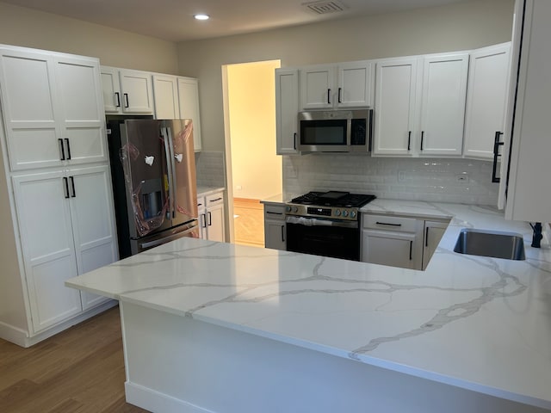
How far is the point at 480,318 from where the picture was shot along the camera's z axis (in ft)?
5.01

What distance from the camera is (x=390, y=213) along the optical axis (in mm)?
3533

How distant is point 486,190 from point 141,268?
10.3ft

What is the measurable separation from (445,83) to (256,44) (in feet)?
7.14

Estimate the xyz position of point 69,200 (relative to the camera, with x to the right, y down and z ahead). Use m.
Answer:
(-1.73, -0.05, 3.31)

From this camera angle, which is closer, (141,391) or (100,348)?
(141,391)

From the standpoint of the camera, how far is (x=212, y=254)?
7.88ft

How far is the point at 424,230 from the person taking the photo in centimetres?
342

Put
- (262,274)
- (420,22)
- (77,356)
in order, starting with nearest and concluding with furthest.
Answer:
(262,274), (77,356), (420,22)

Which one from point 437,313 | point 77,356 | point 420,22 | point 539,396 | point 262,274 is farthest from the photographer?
point 420,22

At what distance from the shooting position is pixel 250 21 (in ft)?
13.0

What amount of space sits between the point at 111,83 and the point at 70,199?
125 centimetres

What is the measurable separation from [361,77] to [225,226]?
8.37ft

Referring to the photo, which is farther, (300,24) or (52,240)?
(300,24)

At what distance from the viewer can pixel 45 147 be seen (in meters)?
3.09

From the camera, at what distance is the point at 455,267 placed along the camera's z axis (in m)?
2.11

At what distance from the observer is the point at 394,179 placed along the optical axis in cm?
407

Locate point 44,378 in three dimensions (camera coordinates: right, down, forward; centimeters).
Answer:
(-164, 122, 280)

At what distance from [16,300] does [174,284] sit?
199cm

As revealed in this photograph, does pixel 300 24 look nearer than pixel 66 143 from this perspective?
No

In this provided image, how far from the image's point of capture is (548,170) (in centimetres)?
111

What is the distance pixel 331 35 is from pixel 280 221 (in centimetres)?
200

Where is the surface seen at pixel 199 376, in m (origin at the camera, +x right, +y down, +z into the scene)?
(-0.41, 0.91, 2.11)
